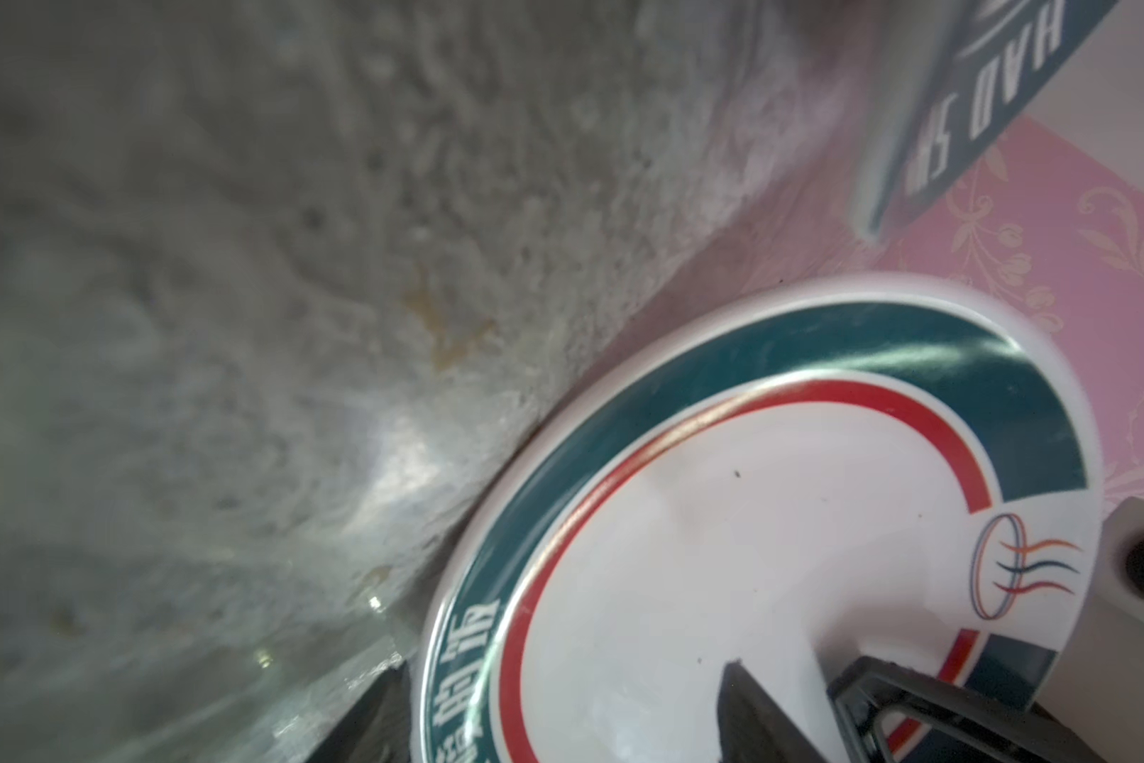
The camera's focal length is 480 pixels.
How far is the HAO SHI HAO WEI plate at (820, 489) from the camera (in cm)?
10.3
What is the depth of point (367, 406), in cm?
4.7
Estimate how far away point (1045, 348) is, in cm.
10.0
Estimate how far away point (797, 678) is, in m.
0.140
